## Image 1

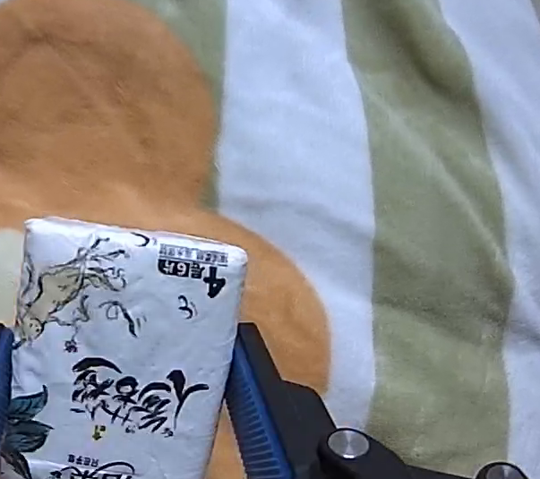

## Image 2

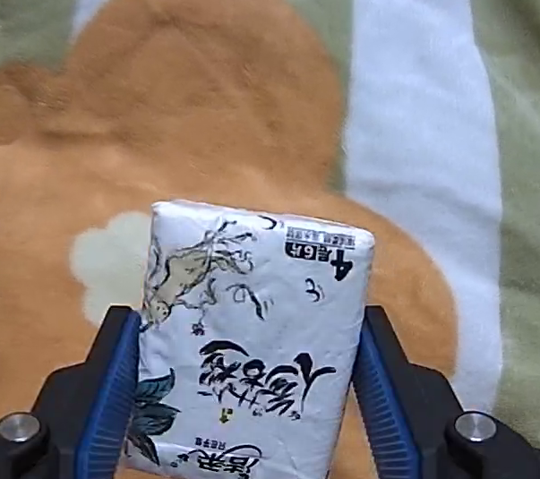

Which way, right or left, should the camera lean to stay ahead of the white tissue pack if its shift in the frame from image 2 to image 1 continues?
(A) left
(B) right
A
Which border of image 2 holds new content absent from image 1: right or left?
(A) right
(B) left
B
